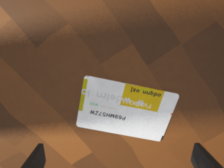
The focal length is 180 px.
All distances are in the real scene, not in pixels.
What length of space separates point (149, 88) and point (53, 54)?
3.42 inches

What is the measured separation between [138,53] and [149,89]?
0.034m

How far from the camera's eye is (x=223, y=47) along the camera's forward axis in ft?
0.480

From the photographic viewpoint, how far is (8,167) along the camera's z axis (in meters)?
0.198

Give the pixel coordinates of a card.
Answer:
[124,108]

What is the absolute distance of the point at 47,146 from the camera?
0.612 feet

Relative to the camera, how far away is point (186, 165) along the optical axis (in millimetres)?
196

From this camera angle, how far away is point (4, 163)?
7.71 inches

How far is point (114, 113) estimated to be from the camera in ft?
0.557

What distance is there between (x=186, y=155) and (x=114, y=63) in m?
0.125

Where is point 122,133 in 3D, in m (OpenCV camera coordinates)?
(0.010, 0.049, 0.179)

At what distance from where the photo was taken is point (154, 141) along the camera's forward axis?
0.601ft

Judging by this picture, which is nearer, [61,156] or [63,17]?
[63,17]

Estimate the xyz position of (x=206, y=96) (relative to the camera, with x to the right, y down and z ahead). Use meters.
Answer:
(0.085, 0.011, 0.163)

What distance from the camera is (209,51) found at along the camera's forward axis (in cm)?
14.8

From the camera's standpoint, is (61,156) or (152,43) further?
(61,156)

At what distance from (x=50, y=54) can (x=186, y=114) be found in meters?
0.134
